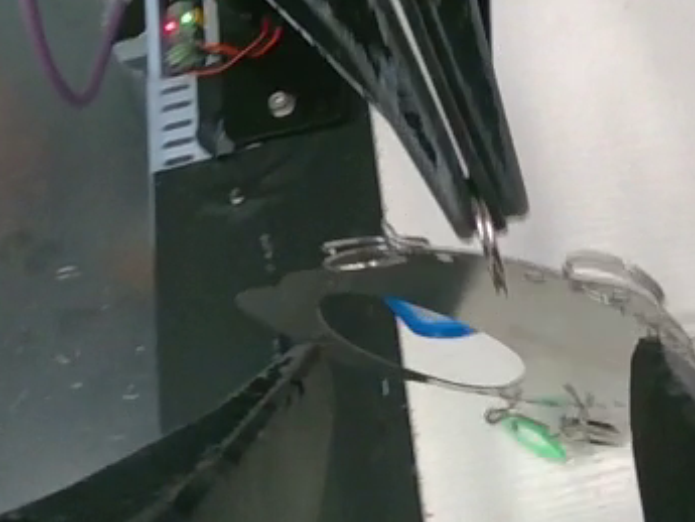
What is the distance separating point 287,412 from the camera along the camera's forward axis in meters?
0.12

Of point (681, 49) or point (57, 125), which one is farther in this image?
point (57, 125)

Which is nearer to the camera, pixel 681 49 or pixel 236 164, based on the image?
pixel 681 49

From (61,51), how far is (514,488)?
1.214ft

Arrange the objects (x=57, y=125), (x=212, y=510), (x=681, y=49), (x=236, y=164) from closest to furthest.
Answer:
(x=212, y=510), (x=681, y=49), (x=236, y=164), (x=57, y=125)

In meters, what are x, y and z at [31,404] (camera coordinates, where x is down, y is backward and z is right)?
(0.074, -0.484, -0.161)

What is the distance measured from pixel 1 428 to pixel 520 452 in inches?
10.72

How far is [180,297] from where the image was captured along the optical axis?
1.554ft

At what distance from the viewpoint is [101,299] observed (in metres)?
0.49

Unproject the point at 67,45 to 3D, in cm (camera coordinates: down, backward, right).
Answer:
(-12.9, -54.9, -16.3)

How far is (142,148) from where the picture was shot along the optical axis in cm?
51.0

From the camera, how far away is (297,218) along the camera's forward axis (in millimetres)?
465

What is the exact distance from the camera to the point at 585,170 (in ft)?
1.39

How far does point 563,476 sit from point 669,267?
0.11 m

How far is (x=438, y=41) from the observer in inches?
5.91

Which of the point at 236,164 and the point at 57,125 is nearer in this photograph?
the point at 236,164

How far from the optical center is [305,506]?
0.12 m

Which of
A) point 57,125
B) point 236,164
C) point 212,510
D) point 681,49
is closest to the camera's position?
point 212,510

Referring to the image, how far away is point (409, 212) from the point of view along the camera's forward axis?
447 mm

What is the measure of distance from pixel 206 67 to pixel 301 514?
1.356 ft

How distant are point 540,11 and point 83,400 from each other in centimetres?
31.5

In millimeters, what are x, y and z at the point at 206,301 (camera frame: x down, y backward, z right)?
(21, -468, -70)

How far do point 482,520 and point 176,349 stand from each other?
180mm
